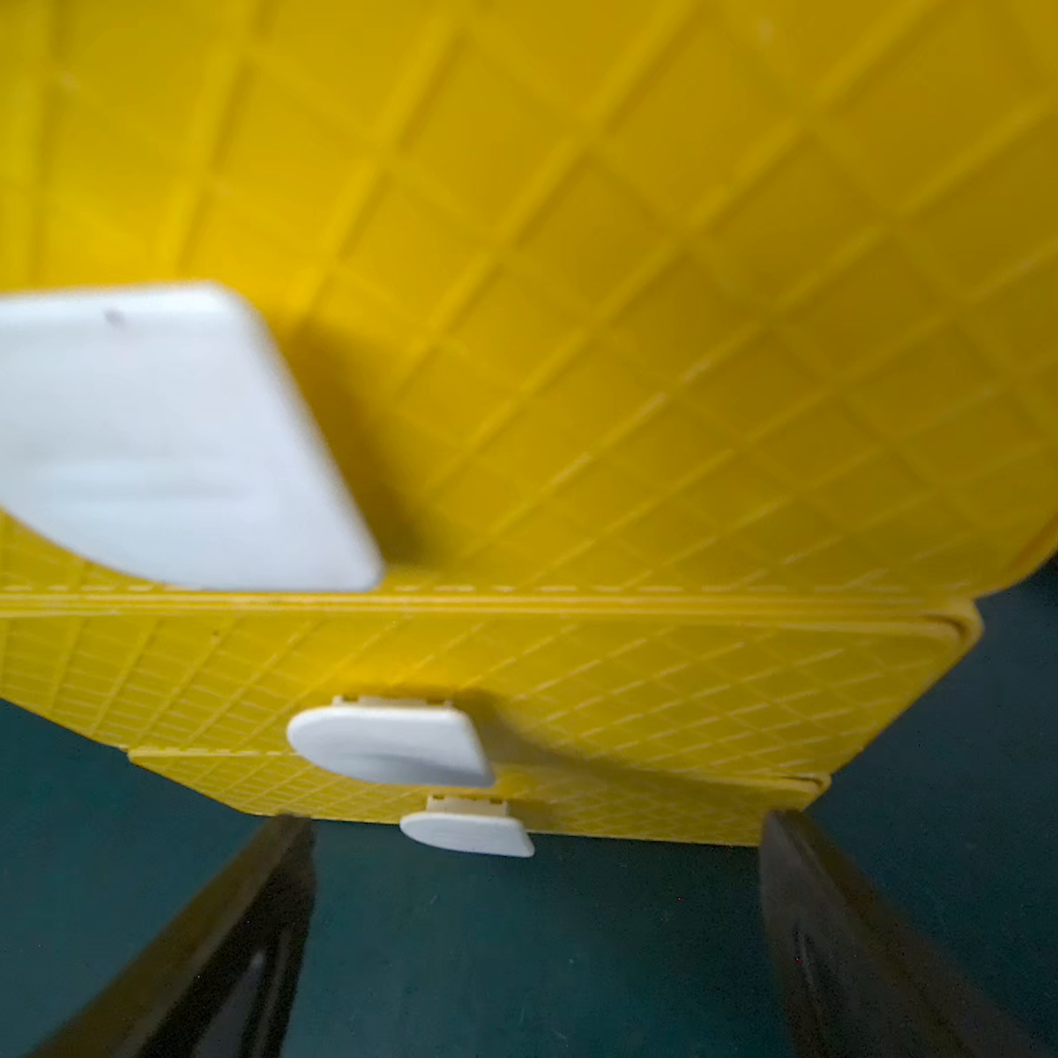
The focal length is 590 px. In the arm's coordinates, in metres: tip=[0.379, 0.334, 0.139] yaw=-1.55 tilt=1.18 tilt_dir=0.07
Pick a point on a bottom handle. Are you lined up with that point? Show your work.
Bottom handle: pixel (469, 833)
Where the gripper would land if lowered vertically: (570, 965)
Error right in the picture ≈ -0.025 m
Error up in the picture ≈ 0.025 m
Picture right, in the arm's axes = (cos(yaw), sin(yaw)) = (cos(-1.55), sin(-1.55)) = (0.021, -1.000)
Picture up, in the arm's axes = (-sin(yaw), cos(yaw)) = (1.000, 0.021)
Move = error right × picture right + error up × picture up = -0.025 × (0.021, -1.000) + 0.025 × (1.000, 0.021) = (0.024, 0.026) m
Target = tip + move = (0.379, 0.334) + (0.024, 0.026) = (0.403, 0.360) m
Distance to move = √(0.024² + 0.026²) = 0.035 m
Lined up (within 0.02 m)? 0.035 ≥ 0.02, so no
